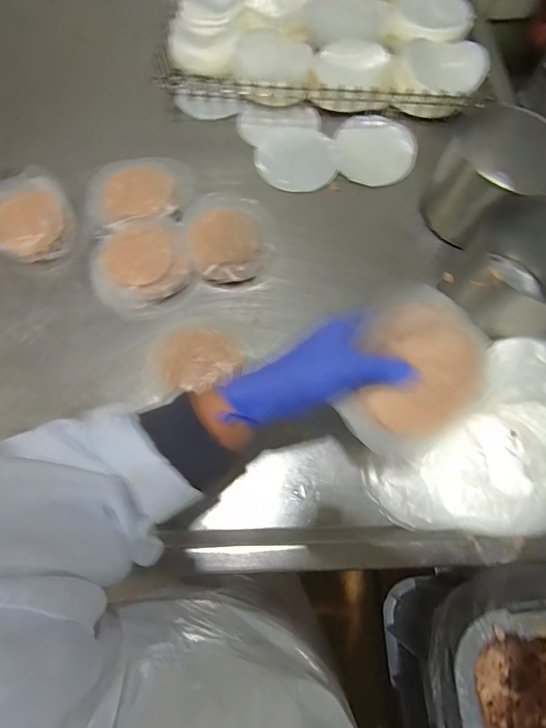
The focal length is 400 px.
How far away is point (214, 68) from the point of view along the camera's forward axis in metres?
0.63

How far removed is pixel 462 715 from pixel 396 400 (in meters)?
0.28

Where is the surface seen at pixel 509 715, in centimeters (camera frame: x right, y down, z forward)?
(25.5, 37.9, 42.9)

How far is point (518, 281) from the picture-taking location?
20.68 inches

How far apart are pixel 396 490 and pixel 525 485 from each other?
0.13 m

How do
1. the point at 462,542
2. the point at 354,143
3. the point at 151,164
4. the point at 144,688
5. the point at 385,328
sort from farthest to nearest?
the point at 354,143 → the point at 151,164 → the point at 462,542 → the point at 385,328 → the point at 144,688

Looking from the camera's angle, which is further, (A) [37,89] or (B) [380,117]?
(A) [37,89]

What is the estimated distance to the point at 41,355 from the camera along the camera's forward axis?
49.5cm

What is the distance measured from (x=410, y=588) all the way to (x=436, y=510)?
0.23 metres

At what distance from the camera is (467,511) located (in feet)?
1.36

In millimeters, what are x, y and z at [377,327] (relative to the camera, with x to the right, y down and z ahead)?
(81, -28, 310)

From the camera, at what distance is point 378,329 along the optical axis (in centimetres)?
31.0

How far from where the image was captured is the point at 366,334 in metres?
0.31

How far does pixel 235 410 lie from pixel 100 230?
1.234 ft

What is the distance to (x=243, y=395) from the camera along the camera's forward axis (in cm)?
30.9

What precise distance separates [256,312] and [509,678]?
522 mm

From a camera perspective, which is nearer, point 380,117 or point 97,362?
point 97,362

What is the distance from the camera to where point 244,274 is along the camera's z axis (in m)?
0.51

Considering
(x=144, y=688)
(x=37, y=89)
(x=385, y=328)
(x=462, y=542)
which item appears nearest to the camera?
(x=144, y=688)

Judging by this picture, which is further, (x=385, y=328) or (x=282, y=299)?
(x=282, y=299)

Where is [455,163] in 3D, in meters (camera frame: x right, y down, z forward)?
(0.231, -0.255, 0.504)

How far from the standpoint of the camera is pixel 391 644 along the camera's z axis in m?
0.55

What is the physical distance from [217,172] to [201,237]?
5.29 inches
